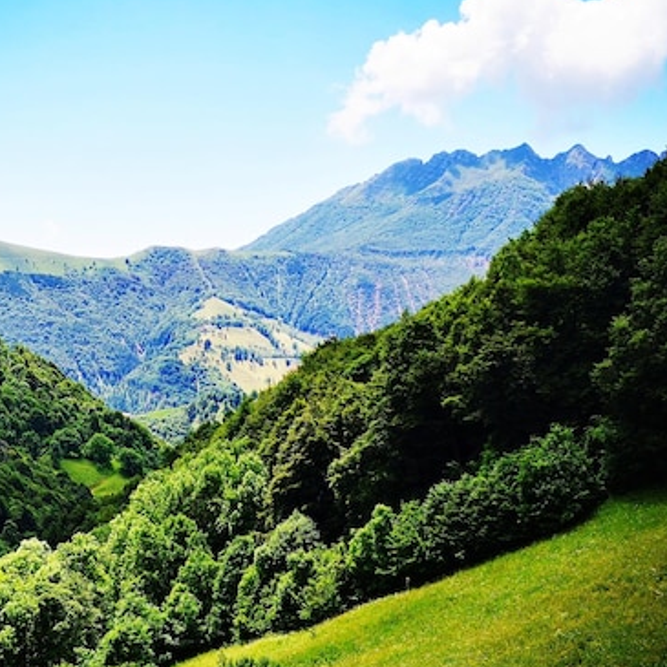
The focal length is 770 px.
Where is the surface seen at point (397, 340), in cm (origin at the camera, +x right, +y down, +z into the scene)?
(579, 80, 7315)

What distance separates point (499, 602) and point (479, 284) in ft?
118

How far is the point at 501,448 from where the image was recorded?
2438 inches

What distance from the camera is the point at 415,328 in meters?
73.0

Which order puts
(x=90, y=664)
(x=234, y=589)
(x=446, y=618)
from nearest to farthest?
1. (x=446, y=618)
2. (x=90, y=664)
3. (x=234, y=589)

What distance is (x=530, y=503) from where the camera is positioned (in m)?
53.7

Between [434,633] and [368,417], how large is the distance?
29.5m

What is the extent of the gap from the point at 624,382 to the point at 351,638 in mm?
24105

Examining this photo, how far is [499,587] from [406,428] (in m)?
21.2

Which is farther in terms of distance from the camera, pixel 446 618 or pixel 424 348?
pixel 424 348

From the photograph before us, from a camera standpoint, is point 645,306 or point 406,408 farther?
point 406,408

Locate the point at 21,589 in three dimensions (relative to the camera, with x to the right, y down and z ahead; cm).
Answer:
(-2860, 2352, 6721)

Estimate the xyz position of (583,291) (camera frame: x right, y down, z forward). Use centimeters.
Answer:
(1839, -298, 6032)

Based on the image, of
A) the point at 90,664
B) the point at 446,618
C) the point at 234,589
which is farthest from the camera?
the point at 234,589

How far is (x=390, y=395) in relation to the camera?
230 ft

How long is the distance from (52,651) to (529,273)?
177ft

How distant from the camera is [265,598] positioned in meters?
66.3

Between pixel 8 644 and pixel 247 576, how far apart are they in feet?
71.2

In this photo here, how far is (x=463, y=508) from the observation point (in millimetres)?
55752

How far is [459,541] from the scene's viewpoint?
5547 cm

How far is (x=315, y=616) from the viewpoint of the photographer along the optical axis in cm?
5972

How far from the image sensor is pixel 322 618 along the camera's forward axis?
59350 mm
